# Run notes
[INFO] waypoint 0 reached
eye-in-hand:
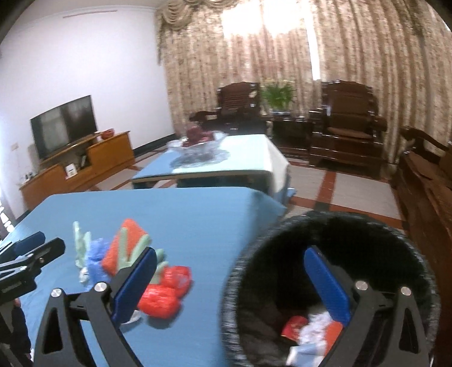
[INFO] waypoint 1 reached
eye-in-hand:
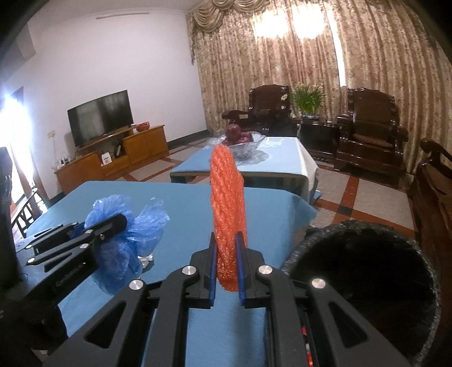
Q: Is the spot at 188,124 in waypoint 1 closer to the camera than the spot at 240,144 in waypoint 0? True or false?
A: false
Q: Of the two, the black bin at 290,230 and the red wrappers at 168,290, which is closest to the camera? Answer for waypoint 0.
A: the red wrappers
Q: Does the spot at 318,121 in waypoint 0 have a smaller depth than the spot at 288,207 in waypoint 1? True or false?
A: false
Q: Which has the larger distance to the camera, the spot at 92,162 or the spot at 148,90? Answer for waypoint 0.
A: the spot at 148,90
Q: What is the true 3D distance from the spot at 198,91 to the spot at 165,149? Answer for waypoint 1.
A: 1.73 m
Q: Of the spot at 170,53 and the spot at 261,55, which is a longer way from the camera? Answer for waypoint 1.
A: the spot at 170,53
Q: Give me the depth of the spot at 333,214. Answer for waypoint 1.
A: 1.05 m
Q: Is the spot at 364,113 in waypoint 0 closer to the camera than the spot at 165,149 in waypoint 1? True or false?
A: true
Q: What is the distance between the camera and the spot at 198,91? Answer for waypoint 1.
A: 3.54 m
